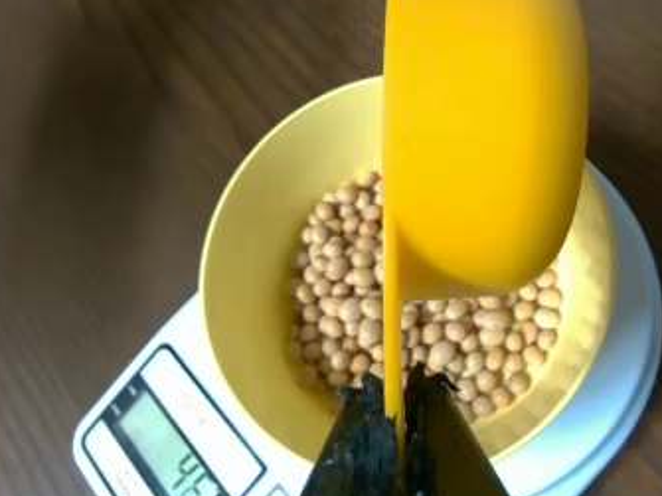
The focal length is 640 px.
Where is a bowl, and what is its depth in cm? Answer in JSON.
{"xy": [321, 145], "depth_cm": 21.4}
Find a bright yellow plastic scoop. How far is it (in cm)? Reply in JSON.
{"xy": [485, 135], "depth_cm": 9.2}
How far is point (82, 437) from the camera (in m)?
0.258
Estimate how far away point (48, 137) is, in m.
0.342
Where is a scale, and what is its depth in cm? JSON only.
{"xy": [194, 479], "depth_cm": 23.7}
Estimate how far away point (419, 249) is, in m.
0.095
